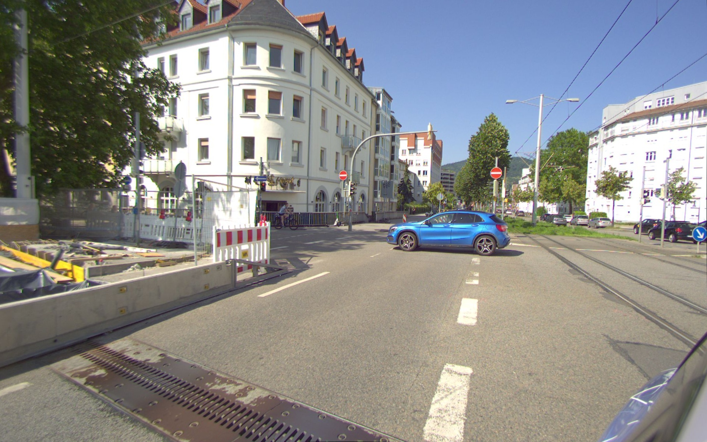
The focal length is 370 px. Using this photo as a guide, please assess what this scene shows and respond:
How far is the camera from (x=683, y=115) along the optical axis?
54.2 meters

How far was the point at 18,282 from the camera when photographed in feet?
20.0

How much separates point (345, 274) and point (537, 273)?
463 cm

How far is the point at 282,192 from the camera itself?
28.3 metres

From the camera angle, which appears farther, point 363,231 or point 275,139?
point 275,139

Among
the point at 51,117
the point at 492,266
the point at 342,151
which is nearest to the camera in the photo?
the point at 492,266

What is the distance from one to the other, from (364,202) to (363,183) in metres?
2.85

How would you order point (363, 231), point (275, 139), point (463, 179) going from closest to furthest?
point (363, 231)
point (275, 139)
point (463, 179)

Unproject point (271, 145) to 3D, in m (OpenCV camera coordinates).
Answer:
(-5.96, -5.29, 28.23)

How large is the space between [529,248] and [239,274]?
457 inches

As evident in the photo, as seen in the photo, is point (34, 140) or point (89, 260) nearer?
point (89, 260)

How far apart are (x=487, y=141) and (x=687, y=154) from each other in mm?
43254

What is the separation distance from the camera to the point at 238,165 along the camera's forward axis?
27739 mm

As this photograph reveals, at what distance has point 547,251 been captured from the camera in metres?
13.7

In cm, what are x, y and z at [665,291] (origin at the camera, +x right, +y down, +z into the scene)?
(618, 141, 714)

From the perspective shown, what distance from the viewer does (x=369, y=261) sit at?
33.5 ft

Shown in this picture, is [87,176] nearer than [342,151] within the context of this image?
Yes

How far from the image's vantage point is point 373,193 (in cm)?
4719

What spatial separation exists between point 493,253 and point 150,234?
12.5m

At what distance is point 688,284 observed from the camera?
792cm

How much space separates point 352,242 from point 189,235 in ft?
21.7

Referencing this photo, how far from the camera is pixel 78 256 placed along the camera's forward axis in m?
8.50

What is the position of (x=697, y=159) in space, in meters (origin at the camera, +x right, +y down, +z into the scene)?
(50.08, -7.95, 52.50)
